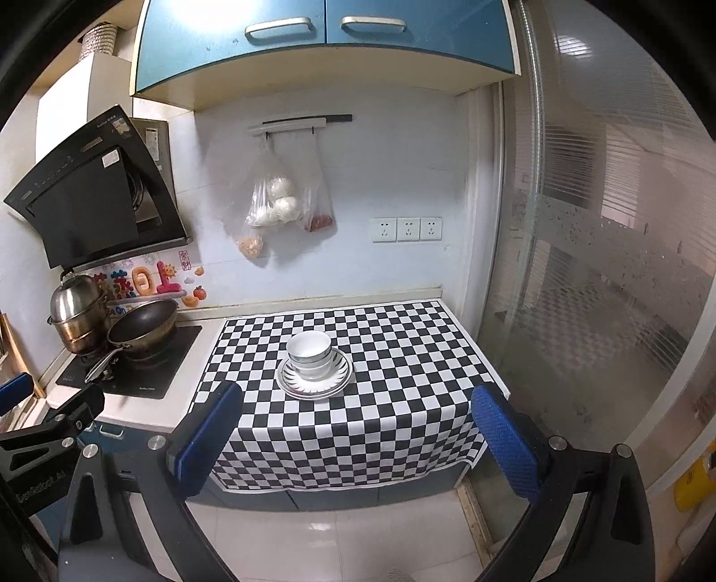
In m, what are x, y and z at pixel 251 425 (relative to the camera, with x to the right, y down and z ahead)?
(-0.244, 0.285, 0.570)

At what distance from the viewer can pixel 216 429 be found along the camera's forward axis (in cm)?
8.4

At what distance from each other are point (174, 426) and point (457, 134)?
1228 mm

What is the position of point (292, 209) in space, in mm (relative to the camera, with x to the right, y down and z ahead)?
(-185, -274, 759)

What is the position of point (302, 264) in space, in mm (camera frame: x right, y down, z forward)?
(-190, -138, 963)

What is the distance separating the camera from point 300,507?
0.889 metres

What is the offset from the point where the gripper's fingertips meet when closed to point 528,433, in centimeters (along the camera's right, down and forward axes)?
(5.7, 0.7, -5.6)

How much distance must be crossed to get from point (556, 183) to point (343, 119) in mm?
634

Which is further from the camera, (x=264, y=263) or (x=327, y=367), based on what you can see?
(x=264, y=263)

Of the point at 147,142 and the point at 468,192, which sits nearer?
the point at 147,142

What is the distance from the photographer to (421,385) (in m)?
0.677

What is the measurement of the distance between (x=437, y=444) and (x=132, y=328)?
1.089 m

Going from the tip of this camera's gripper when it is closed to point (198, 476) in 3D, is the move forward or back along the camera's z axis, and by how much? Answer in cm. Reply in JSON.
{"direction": "back", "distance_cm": 6.3}

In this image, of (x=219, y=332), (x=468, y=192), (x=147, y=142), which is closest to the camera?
(x=147, y=142)

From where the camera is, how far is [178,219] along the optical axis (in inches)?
28.42

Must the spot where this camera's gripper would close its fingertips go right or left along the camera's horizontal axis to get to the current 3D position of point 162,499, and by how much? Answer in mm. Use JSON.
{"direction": "left", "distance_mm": 51}

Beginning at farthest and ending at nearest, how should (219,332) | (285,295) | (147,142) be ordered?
1. (285,295)
2. (219,332)
3. (147,142)

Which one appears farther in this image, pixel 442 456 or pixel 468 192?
pixel 468 192

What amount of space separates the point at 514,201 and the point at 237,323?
40.20 inches

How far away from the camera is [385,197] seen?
0.872m

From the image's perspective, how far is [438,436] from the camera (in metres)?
0.633

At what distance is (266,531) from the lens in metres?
0.853

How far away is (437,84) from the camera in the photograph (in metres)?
0.612

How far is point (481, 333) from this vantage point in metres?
0.952

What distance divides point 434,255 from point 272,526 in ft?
4.363

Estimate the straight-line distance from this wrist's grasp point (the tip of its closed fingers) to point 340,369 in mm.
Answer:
592

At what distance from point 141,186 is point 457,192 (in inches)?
41.99
